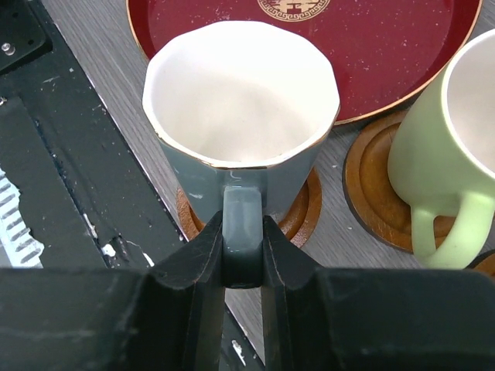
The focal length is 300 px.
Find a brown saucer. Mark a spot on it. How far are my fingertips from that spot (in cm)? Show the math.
Where the fingertips would meet: at (243, 221), depth: about 14.9 cm
Brown saucer: at (384, 214), depth: about 21.6 cm
Forward = object depth - fingertip depth = 21.6 - 14.9 = 6.7 cm
Right of the fingertips: about 10.0 cm
Down from the fingertips: about 0.3 cm
Total distance = sqrt(forward^2 + right^2 + down^2) = sqrt(6.7^2 + 10.0^2 + 0.3^2) = 12.0 cm
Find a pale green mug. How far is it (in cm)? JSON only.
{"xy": [442, 151], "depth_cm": 13.2}
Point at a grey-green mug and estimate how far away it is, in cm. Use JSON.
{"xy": [241, 102], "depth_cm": 16.2}
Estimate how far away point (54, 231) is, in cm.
24.2
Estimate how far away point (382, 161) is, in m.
0.225
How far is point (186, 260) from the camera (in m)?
0.087
